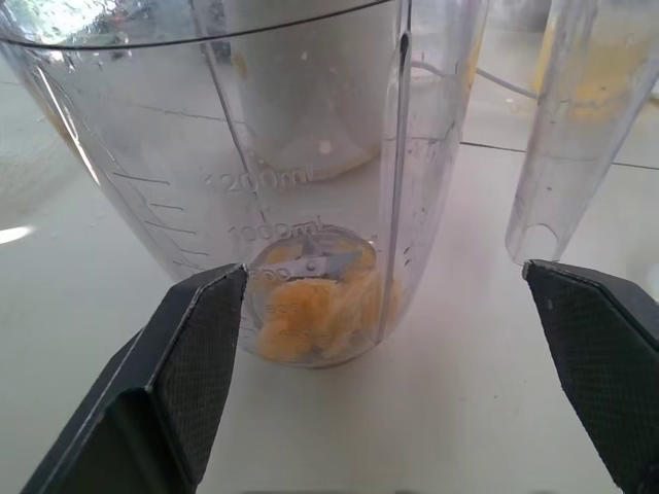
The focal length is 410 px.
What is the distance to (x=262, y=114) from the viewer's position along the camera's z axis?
0.088 metres

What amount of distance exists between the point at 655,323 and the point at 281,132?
0.080 meters

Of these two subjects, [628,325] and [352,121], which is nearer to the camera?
[628,325]

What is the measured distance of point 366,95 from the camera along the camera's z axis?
9.4 centimetres

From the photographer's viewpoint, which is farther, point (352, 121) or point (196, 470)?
point (352, 121)

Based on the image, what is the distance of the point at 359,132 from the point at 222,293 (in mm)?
52

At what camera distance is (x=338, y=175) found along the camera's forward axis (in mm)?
106

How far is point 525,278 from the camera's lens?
0.330 feet

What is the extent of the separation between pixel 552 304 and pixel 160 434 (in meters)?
0.082

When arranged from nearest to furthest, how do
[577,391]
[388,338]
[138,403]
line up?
[138,403] → [577,391] → [388,338]

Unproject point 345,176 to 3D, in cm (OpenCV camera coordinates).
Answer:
(0.5, -1.9, 10.8)

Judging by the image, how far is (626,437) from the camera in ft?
0.219

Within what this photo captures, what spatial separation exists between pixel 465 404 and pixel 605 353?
3.76 inches

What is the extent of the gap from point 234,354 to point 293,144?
0.164ft

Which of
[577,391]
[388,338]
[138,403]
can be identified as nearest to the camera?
[138,403]

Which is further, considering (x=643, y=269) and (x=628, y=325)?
(x=643, y=269)

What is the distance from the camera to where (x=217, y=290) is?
0.272 ft

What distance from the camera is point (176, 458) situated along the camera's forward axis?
63 millimetres

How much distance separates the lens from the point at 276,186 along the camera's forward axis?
0.102m

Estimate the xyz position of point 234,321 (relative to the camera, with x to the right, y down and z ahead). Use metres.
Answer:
(-0.020, 0.017, 0.090)

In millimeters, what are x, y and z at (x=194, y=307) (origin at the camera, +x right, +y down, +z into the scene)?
(-24, 11, 72)

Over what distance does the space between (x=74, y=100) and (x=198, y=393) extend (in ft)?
0.226

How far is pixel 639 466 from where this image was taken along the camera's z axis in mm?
64
